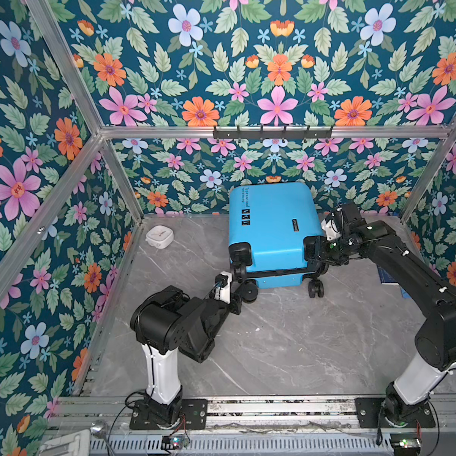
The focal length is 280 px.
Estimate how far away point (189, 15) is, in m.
0.704
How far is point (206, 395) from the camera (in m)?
0.785
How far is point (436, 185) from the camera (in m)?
1.059
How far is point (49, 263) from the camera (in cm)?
75.7
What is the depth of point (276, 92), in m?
0.860
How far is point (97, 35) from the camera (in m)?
0.742
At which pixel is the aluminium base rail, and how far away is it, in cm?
(287, 415), 75.8 cm
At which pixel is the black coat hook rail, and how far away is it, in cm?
(308, 133), 92.7 cm
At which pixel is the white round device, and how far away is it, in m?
(160, 237), 1.103 m
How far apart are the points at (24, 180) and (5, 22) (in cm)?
34.6
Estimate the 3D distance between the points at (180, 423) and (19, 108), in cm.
87.4
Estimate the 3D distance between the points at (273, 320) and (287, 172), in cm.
56.2
